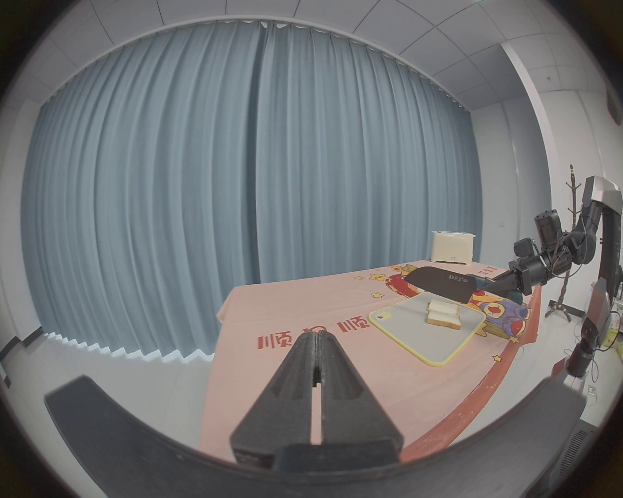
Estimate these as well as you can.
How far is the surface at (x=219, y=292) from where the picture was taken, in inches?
It's roughly 39.0 inches from the lens.
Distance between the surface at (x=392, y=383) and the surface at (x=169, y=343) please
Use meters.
Best guess: 1.603 meters.
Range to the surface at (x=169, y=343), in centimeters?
Roughly 99.6 centimeters.
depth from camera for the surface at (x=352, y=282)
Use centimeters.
Somewhere near 58.6 centimeters.
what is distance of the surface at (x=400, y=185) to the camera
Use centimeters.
132.1 centimeters.
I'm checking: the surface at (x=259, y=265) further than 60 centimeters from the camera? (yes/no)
yes
